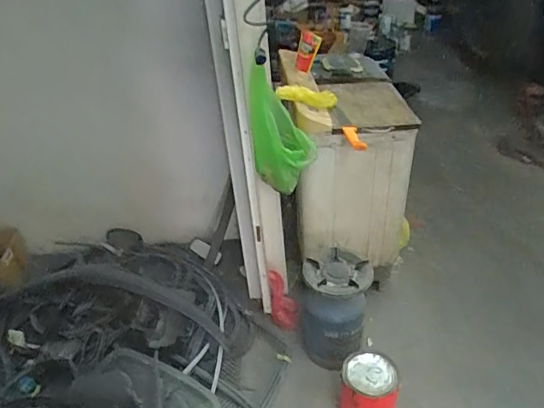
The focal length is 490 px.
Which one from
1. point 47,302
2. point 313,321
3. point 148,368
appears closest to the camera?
point 148,368

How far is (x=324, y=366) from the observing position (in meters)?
1.626

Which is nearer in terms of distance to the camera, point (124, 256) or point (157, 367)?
point (157, 367)

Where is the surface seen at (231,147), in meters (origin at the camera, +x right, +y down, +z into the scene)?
(-0.125, -0.177, 1.539)

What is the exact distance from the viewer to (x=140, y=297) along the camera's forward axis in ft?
5.625

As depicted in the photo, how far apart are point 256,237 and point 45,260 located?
96.2cm

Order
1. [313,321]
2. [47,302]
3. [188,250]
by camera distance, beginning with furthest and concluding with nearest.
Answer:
[188,250]
[47,302]
[313,321]

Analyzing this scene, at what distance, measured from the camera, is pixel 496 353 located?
1735 mm

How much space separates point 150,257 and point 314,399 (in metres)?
0.889

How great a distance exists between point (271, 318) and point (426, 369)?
1.871 feet

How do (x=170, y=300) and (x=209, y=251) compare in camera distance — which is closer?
(x=170, y=300)

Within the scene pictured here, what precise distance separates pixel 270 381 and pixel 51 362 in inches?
28.31

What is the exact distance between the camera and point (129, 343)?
1646 mm

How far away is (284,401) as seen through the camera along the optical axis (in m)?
1.552

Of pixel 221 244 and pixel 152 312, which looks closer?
pixel 152 312

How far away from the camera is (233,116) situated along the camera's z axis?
4.620ft

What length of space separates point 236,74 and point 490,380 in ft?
4.271

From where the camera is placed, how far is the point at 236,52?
4.037 ft

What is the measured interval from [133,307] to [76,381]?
11.36 inches

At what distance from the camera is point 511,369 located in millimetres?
1663

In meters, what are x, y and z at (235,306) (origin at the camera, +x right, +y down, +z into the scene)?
(-0.137, 0.380, 1.833)

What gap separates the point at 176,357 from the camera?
5.408ft

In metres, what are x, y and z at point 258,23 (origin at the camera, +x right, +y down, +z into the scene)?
(-0.034, -0.447, 1.225)
